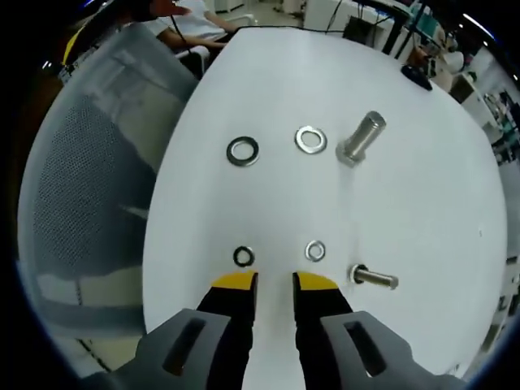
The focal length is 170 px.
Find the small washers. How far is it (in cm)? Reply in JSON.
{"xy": [244, 257], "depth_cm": 14.2}
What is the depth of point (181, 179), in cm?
16.3
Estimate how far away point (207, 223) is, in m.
0.150
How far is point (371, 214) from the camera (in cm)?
14.9
